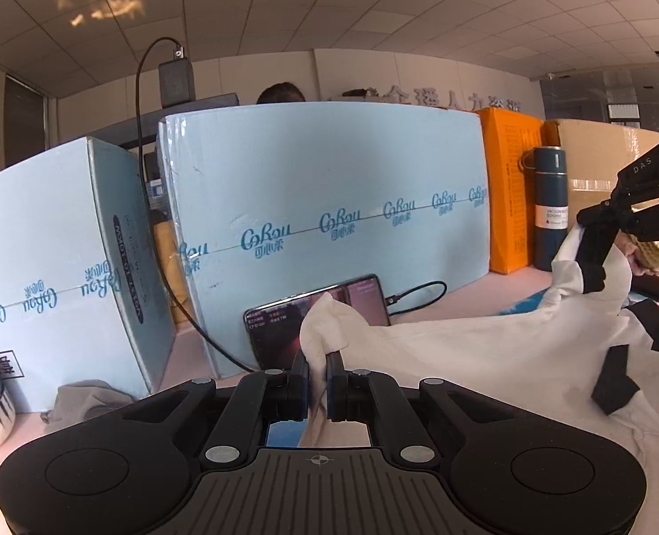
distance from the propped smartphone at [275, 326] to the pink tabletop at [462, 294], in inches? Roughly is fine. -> That's roughly 11 in.
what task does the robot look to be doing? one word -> Folding
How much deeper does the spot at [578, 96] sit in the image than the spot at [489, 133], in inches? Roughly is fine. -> I'd say 141 in.
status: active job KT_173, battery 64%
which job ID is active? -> KT_173
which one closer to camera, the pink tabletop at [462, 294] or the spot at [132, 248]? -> It's the spot at [132, 248].
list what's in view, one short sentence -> Light blue cardboard boxes, a phone on a cable, an orange box, a brown box, a dark bottle, a grey cloth and a white cloth with black patches held by grippers.
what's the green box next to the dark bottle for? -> No green box there, it's orange.
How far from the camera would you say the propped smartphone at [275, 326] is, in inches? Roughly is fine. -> The propped smartphone at [275, 326] sits about 13 in away.
